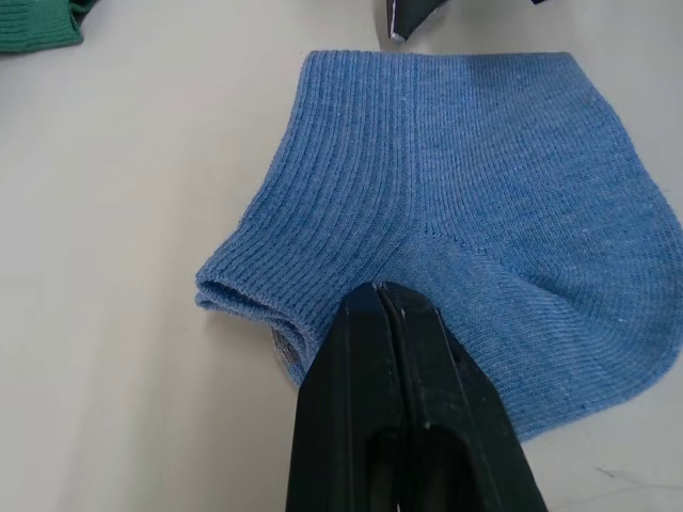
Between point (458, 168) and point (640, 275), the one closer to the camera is point (640, 275).
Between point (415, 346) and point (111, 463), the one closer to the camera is point (415, 346).
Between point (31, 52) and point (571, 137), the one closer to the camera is point (571, 137).
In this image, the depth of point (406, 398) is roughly 2.3 inches.
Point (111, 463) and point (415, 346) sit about 3.2 inches from each other.
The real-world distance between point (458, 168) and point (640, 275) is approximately 2.0 inches.
